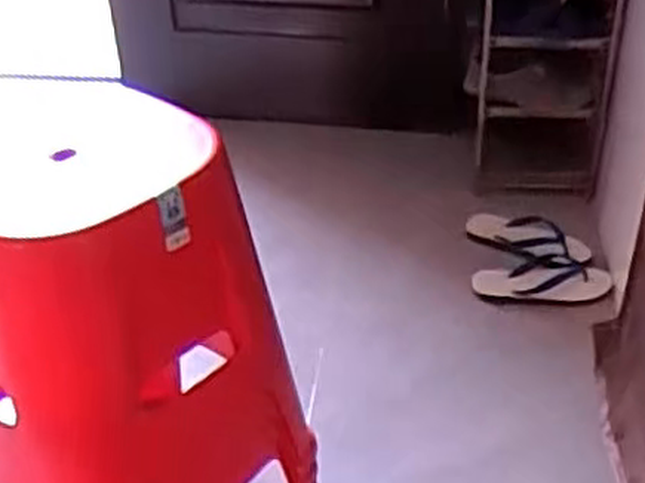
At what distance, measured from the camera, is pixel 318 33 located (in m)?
2.08

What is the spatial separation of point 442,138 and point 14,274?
1.36m

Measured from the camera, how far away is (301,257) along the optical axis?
73.42 inches

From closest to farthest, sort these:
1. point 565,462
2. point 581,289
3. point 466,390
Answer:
point 565,462
point 466,390
point 581,289

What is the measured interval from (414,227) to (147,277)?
3.324 ft

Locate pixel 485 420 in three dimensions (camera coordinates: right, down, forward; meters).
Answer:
(0.248, 0.272, 1.383)

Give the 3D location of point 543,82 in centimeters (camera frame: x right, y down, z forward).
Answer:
(44.3, -31.9, 182.9)

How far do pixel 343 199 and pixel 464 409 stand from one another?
622 millimetres

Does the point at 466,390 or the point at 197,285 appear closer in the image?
the point at 197,285

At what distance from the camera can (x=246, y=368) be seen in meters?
1.02

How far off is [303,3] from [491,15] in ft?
1.54

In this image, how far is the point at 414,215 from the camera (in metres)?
1.85

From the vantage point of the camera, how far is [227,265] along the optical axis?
0.97 meters

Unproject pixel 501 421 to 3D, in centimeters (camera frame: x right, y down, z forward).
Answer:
(27.3, 27.4, 138.0)

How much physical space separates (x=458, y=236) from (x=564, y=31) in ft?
1.47

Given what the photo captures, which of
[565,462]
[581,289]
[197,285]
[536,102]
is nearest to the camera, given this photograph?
[197,285]

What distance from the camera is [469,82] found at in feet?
6.11

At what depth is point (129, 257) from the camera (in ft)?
2.88

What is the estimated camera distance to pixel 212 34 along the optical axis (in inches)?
85.19

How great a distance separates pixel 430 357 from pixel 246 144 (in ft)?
2.23

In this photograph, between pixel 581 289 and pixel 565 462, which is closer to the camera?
pixel 565 462

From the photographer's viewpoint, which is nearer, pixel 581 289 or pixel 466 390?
pixel 466 390

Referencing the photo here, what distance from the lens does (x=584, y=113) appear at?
72.90 inches
